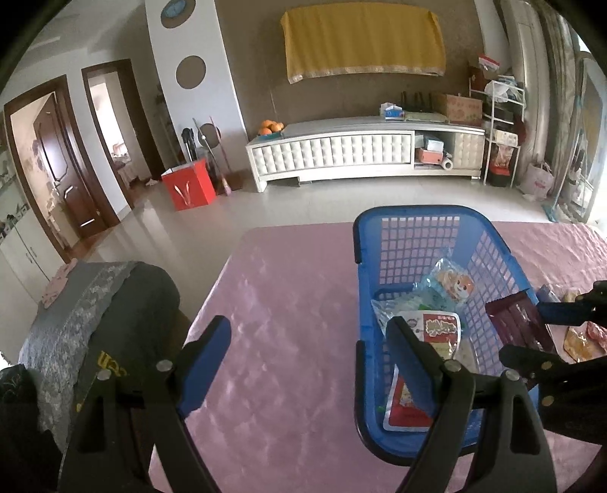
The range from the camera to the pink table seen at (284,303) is thirty-five centimetres.
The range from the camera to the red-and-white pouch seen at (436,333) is twenty-two centimetres.
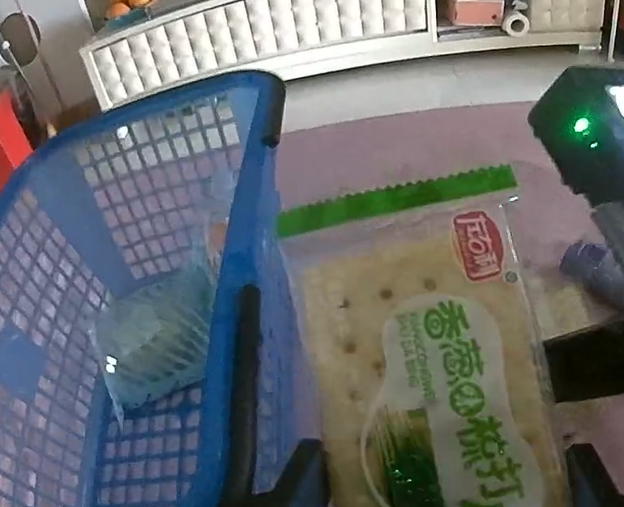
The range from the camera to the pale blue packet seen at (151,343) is twenty-seven centimetres.
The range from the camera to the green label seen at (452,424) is ten centimetres.
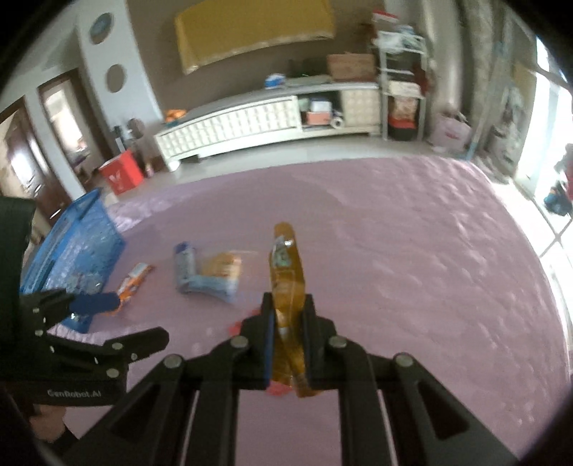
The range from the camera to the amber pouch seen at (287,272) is eleven centimetres.
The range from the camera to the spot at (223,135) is one hundred forty-four centimetres.
